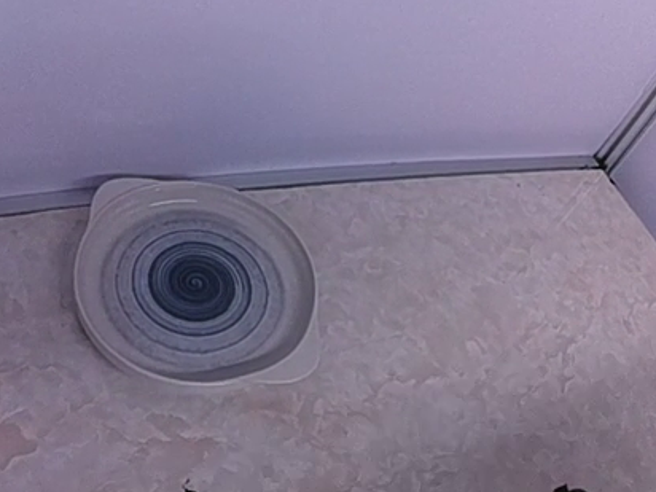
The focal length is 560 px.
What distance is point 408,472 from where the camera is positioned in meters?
0.382

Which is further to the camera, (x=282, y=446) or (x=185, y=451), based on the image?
(x=282, y=446)

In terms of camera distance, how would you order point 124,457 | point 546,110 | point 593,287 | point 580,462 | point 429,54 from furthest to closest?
point 546,110 → point 593,287 → point 429,54 → point 580,462 → point 124,457

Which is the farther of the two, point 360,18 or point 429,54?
point 429,54

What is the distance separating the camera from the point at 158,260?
1.386ft

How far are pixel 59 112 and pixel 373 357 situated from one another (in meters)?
0.318

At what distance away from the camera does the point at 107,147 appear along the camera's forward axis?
1.486 feet

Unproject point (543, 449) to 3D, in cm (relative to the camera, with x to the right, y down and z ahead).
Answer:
(17.8, 17.1, 42.5)

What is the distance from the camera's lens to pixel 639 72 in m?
0.671

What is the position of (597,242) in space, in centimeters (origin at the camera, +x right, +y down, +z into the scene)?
(33.0, -0.4, 63.6)

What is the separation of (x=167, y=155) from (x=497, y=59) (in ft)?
1.141

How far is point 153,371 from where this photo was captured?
1.199 ft

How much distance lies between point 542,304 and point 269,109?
32.6 centimetres

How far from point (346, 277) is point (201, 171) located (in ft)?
0.566

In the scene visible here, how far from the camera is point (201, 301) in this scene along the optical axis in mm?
413

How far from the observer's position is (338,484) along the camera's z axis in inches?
14.26

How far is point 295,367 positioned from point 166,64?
0.250m

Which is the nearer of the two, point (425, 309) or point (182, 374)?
point (182, 374)

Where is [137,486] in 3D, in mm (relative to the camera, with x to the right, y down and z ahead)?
(-122, 151, 322)

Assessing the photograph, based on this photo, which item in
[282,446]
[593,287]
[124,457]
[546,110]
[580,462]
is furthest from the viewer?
[546,110]

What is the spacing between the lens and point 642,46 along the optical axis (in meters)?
0.626

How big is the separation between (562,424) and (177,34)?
1.485 feet

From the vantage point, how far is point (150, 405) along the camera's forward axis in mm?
360
